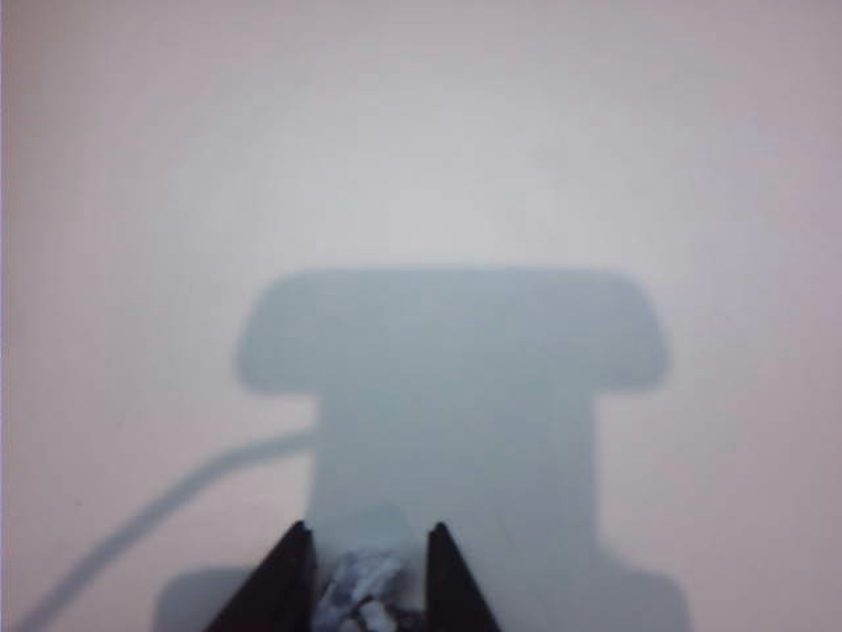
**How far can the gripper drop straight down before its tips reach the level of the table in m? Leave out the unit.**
0.016

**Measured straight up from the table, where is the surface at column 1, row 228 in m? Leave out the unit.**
0.000

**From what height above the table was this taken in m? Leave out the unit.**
0.118

